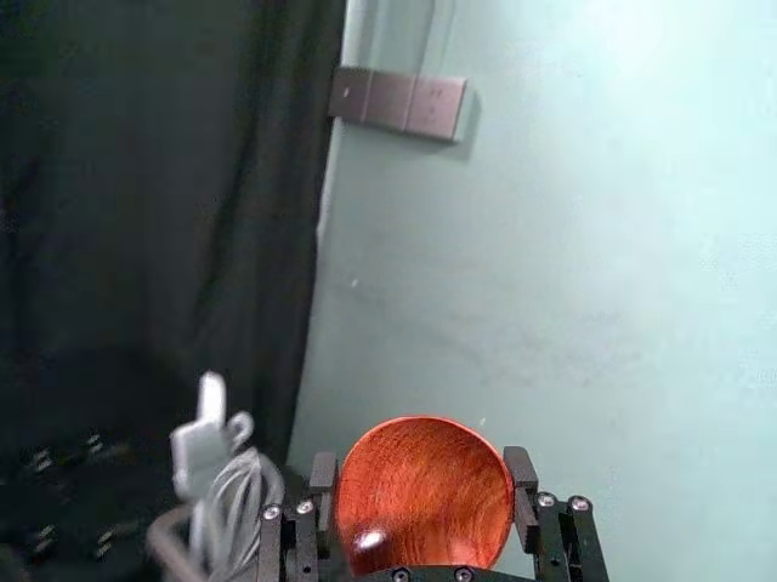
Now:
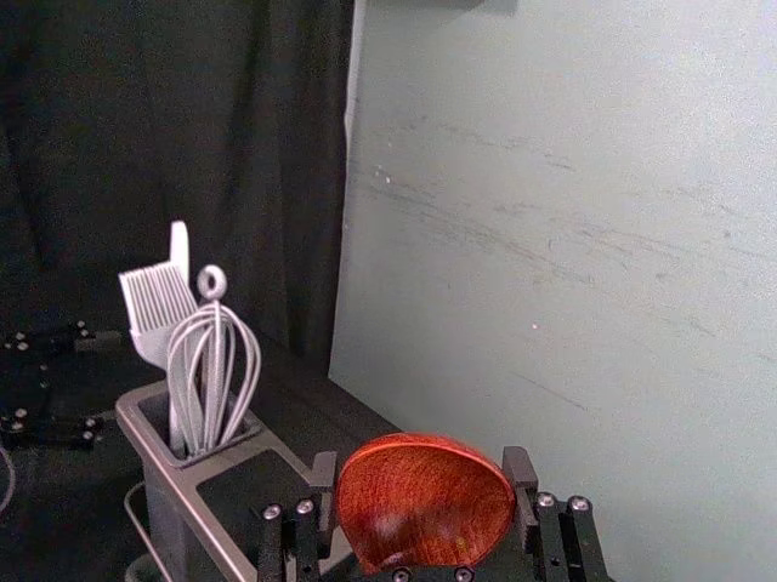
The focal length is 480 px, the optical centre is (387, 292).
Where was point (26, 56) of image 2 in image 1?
[38, 173]
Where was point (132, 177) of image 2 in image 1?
[119, 274]
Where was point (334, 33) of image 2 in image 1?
[312, 155]
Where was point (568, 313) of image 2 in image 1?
[512, 410]
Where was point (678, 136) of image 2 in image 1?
[596, 272]
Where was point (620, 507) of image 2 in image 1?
out of view
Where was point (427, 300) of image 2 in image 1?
[387, 391]
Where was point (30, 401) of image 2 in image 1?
[53, 519]
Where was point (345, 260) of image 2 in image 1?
[310, 349]
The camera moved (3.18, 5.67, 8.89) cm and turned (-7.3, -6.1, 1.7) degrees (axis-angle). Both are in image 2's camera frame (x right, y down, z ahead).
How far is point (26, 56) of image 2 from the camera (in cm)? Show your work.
In image 1: (38, 173)
Lens distortion: small
Corrected for the turn = (38, 173) rotated by (7.3, 6.1, -1.7) degrees = (96, 126)
Shift in x = 96 - 26 = 70 px
Pixels from centre = 96 - 387 = -291 px
Depth = (focal length · move right - pixels from centre · move ahead) / shift = (480 · 3.18 - (-291) · 8.89) / 70 = (1526.4 - (-2586.99)) / 70 = 4113.39 / 70 = 58.8 cm
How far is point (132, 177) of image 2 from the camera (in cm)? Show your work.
In image 1: (119, 274)
Lens distortion: small
Corrected for the turn = (119, 274) rotated by (7.3, 6.1, -1.7) degrees = (179, 222)
Shift in x = 179 - 132 = 47 px
Pixels from centre = 179 - 387 = -208 px
Depth = (focal length · move right - pixels from centre · move ahead) / shift = (480 · 3.18 - (-208) · 8.89) / 47 = (1526.4 - (-1849.12)) / 47 = 3375.52 / 47 = 71.8 cm
